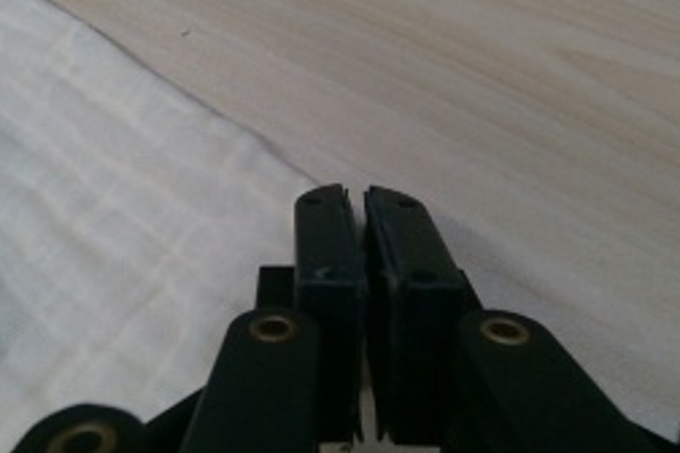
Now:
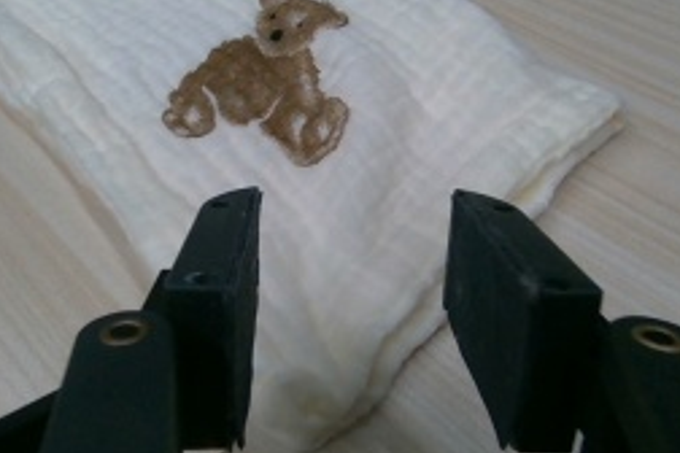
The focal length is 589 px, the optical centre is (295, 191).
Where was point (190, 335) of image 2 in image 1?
on the gripper
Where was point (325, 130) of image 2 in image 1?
out of view
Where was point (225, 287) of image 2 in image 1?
on the gripper
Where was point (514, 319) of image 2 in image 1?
on the gripper
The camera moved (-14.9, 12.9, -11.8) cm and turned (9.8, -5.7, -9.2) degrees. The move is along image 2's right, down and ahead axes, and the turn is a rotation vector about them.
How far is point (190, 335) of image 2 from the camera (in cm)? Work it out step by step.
In image 1: it moves with the camera, so can't triangulate
Depth by eye ≈ 7.0 cm
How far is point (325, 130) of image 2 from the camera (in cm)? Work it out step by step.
In image 1: out of view, so can't triangulate
Depth by eye ≈ 19.0 cm
